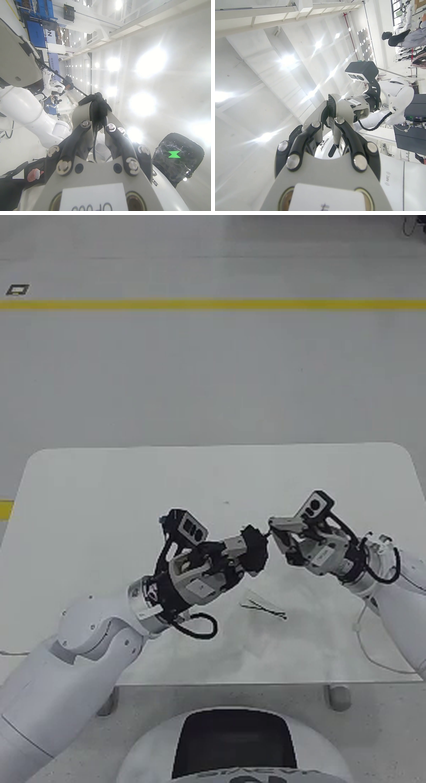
Q1. Find which of the point at [76, 27] and the point at [28, 84] lies farther from the camera.
A1. point at [76, 27]

Q2. Between the point at [65, 61] and the point at [179, 34], which is nearer the lens?
A2. point at [179, 34]

Q3. Distance of the point at [186, 18] from camera < 2 m?
A3. no

Q4. What's the camera's distance to the point at [102, 30] in metres? A rough figure will do.
A4. 5.4

Q5. Work out how far the point at [57, 19] is from the camera's viewpoint. Give it in metres. A rough figure will do.
A5. 4.3

